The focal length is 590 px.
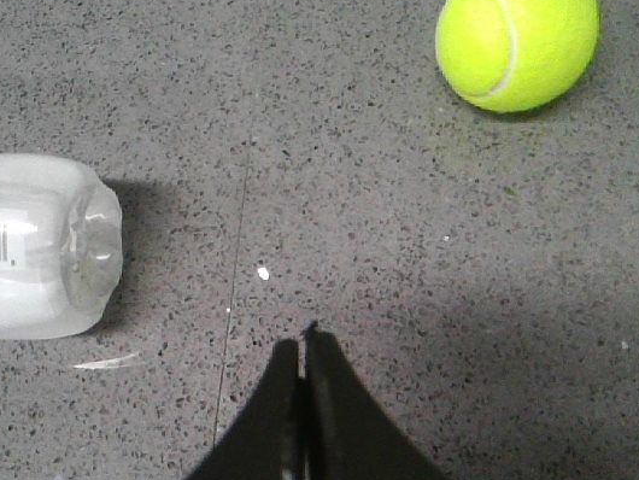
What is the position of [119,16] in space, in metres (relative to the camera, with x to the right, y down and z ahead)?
(-0.111, -0.125, 0.325)

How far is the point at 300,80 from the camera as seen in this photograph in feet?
0.990

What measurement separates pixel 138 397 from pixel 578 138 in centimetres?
22.8

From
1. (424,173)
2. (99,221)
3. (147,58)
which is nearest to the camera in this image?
(99,221)

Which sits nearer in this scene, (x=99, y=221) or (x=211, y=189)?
(x=99, y=221)

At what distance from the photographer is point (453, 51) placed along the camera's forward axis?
0.256 m

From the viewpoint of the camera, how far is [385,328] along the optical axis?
9.99 inches

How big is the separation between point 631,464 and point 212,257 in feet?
0.607

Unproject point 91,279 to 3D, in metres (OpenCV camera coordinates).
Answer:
(-0.091, 0.016, 0.233)

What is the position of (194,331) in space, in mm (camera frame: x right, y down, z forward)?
(-54, 40, 258)

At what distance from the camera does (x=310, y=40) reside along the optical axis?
0.310m

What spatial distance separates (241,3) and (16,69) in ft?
0.420

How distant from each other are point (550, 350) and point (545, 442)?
0.116 feet

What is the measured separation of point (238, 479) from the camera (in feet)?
0.230

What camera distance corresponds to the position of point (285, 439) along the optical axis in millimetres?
80

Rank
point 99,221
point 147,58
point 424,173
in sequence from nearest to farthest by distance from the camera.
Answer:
1. point 99,221
2. point 424,173
3. point 147,58

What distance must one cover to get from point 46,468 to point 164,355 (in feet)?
0.207

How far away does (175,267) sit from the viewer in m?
0.269

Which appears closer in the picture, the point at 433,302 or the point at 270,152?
the point at 433,302

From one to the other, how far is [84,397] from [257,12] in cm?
21.2

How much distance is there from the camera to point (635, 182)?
270 millimetres

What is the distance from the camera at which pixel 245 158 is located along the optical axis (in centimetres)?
28.7
